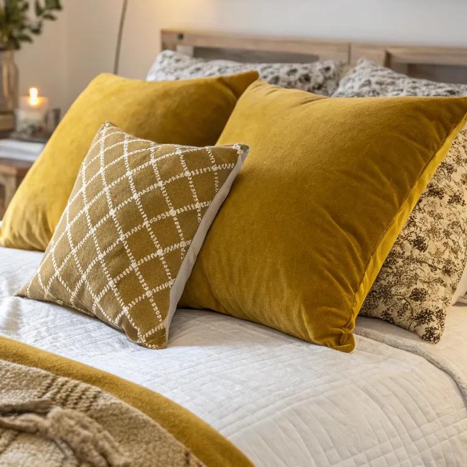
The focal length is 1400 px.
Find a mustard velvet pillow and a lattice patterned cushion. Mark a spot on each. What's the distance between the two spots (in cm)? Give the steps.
Mustard velvet pillow: at (319, 204), depth: about 285.6 cm
Lattice patterned cushion: at (133, 230), depth: about 291.3 cm
Difference in the image plane: about 38.1 cm
Depth difference = 291.3 - 285.6 = 5.7 cm
Straight-line distance = sqrt(difference in the image plane^2 + depth difference^2) = sqrt(38.1^2 + 5.7^2) = 38.5 cm
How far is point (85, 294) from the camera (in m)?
2.95
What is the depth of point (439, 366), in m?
2.82
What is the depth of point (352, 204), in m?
2.86
